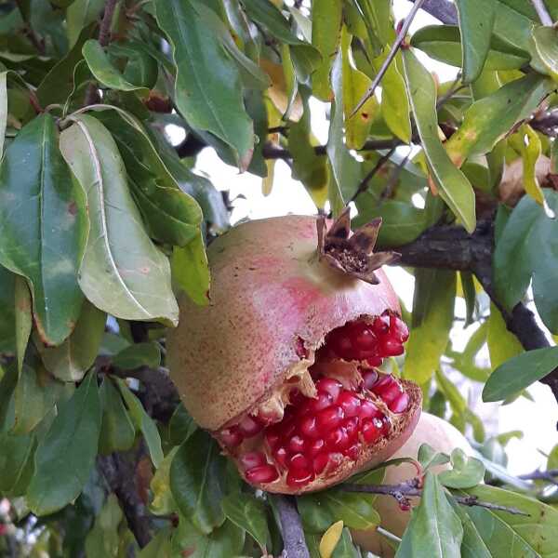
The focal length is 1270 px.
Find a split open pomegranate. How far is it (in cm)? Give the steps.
Position in the image: (297, 355)
Endpoints: (277, 219), (316, 489)
Apparent span = sqrt((316 - 277)^2 + (489 - 219)^2) = 273 px
Physical span ≈ 8.9 cm
Distance = focal length * physical span / apparent span = 1270 * 8.9 / 273 = 41.4 cm
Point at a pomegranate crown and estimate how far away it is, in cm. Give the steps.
Position in the image: (352, 247)
Endpoints: (317, 225), (381, 265)
Apparent span = sqrt((381 - 317)^2 + (265 - 225)^2) = 75 px
Physical span ≈ 2.4 cm
Distance = focal length * physical span / apparent span = 1270 * 2.4 / 75 = 40.6 cm
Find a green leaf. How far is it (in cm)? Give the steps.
Position in the image: (116, 232)
Endpoints: (79, 115), (144, 318)
Apparent span = sqrt((144 - 79)^2 + (318 - 115)^2) = 213 px
Physical span ≈ 6.1 cm
Distance = focal length * physical span / apparent span = 1270 * 6.1 / 213 = 36.4 cm
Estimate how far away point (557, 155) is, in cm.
40.6
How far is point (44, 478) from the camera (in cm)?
44.4
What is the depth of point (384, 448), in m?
0.435
